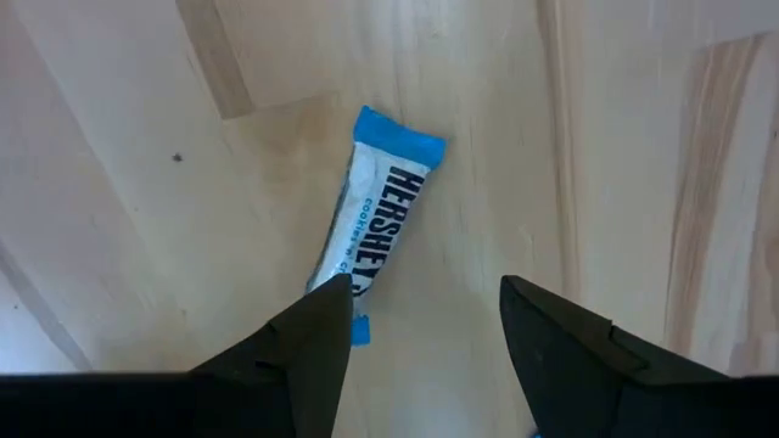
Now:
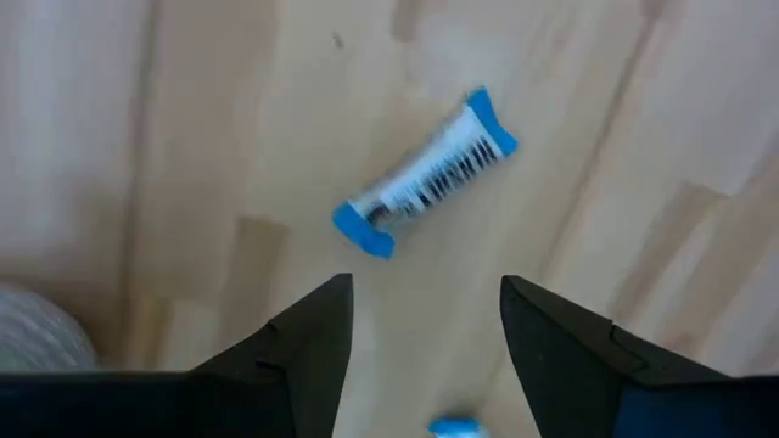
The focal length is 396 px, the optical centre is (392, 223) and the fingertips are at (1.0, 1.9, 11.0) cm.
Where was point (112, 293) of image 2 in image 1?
out of view
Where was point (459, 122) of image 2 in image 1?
[354, 165]
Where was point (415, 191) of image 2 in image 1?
[351, 270]
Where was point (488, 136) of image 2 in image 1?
[399, 160]
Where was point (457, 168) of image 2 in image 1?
[381, 220]
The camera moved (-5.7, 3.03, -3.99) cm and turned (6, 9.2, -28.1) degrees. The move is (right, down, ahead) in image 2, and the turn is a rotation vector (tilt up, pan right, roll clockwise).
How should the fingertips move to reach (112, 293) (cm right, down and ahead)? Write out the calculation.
Match in image 1: out of view, so can't triangulate
Depth by eye ≈ 19.2 cm
Right of the camera ≈ -13.8 cm
Down from the camera ≈ 3.5 cm
Offset = (right, down, depth) − fingertips = (-13.8, 3.5, 19.2) − (1.0, 1.9, 11.0) = (-14.8, 1.6, 8.2) cm
Would the fingertips close on that exact spot? no
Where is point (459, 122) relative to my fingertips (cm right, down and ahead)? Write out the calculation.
Match in image 1: (354, 165)
Lens distortion: small
Without the rotation = (354, 165) rotated by (-6, -9.2, 28.1) degrees = (314, 178)
Disparity in x = 314 − 459 = -145 px
Pixels from centre = 314 − 392 = -78 px
Depth = (focal length × move right − pixels from centre × move ahead) / disparity = (396 × (-5.7) − (-78) × (-3.99)) / (-145) = (-2257.2 − 311.22) / (-145) = -2568.42 / (-145) = 17.7 cm
Right of the camera = (x − centre x) × depth / focal length = (459 − 392) × 17.7 / 396 = 3.0 cm
Down from the camera = (y − centre y) × depth / focal length = (122 − 223) × 17.7 / 396 = -4.5 cm
Offset = (right, down, depth) − fingertips = (3.0, -4.5, 17.7) − (1.0, 1.9, 11.0) = (2.0, -6.4, 6.7) cm
Would the fingertips close on that exact spot? no
